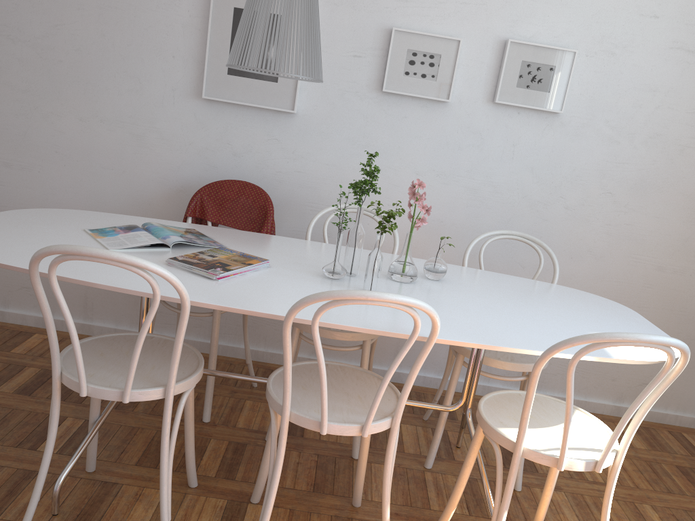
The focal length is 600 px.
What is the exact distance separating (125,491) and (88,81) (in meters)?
1.85

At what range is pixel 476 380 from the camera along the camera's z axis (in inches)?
81.3

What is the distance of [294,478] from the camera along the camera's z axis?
7.15ft

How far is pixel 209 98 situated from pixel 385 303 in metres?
1.75

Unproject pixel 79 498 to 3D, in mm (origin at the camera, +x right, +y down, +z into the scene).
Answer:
(-847, 719, 1904)

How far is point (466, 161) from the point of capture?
283cm

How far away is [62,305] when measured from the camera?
147cm

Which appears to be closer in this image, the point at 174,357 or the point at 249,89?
the point at 174,357

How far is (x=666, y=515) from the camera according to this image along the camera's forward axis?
91.4 inches

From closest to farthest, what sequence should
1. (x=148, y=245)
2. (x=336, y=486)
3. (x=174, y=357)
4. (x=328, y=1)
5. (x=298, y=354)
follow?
(x=174, y=357), (x=148, y=245), (x=336, y=486), (x=328, y=1), (x=298, y=354)

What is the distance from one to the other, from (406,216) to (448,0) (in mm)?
979

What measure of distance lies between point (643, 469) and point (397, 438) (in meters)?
1.54

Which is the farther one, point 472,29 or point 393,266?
point 472,29

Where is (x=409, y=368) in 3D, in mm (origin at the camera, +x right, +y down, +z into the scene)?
(320, 501, 3104)

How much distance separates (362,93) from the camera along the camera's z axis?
2763mm

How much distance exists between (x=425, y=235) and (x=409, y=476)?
1.15m

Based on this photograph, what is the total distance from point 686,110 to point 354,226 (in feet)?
5.93

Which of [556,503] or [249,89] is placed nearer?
[556,503]

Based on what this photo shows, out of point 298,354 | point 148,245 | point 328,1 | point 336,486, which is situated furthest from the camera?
point 298,354

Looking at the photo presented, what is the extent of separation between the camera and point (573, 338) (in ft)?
4.63

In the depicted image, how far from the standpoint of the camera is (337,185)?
9.42 ft

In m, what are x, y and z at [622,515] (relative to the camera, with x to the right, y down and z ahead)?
(1.04, 0.93, 2.28)

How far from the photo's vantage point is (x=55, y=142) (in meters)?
2.85
